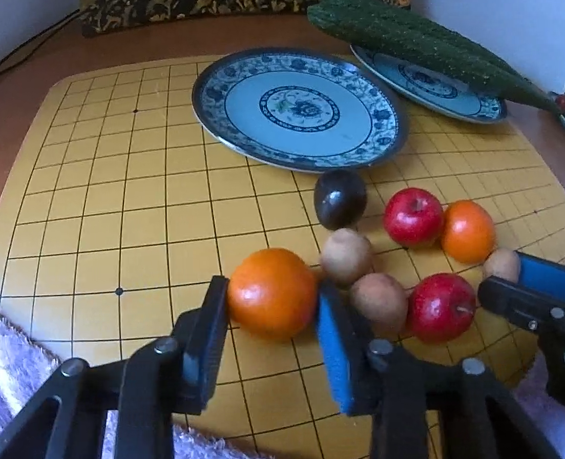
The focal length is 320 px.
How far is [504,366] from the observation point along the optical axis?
0.122 meters

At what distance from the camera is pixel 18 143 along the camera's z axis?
166 mm

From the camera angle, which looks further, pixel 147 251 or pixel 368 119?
pixel 368 119

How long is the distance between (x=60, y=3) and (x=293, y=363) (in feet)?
1.618

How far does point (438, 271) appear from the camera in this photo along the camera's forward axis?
0.494 ft

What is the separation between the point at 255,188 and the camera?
165 millimetres

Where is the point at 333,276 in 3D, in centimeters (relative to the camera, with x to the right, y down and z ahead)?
(2.1, 2.0, 12.9)

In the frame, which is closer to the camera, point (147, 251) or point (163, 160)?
point (147, 251)

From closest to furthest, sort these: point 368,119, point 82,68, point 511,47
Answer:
point 368,119 → point 82,68 → point 511,47

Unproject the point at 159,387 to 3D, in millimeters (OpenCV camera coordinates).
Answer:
(-28, 38, 63)

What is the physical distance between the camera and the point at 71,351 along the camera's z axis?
104 mm

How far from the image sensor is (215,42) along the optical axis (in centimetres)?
27.4

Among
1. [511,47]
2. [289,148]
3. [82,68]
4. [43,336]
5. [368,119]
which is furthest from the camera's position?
[511,47]

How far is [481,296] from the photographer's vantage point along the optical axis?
5.35 inches

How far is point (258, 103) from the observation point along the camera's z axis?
0.203 metres

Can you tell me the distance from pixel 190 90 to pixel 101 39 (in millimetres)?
192

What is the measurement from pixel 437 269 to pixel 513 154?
0.578 ft

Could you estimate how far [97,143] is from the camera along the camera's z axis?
171mm

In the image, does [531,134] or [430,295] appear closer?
[430,295]

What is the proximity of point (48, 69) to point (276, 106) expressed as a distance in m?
0.258

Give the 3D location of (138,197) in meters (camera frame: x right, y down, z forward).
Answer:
(-0.076, -0.016, 0.153)

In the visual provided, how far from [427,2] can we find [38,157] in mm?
627

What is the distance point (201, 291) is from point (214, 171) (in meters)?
0.070
